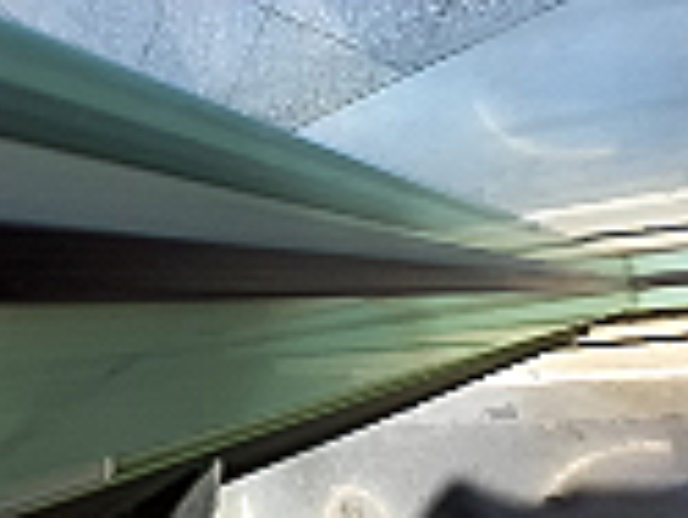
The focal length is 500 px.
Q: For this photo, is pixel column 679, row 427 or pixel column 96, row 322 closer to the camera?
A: pixel column 96, row 322
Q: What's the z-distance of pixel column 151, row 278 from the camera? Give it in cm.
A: 13.3 cm
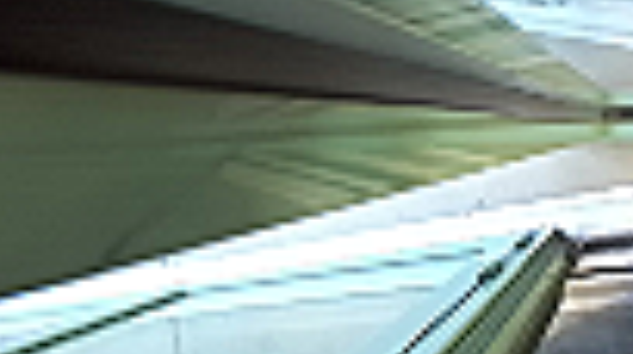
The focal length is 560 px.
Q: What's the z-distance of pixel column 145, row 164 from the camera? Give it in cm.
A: 16.0 cm
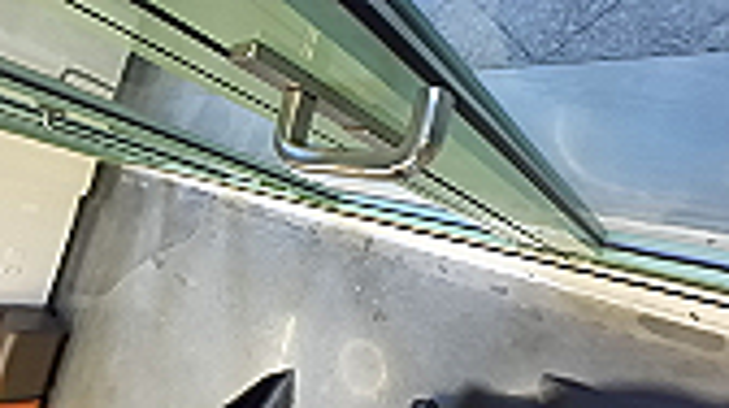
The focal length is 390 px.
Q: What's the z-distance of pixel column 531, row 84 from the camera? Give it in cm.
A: 121.9 cm
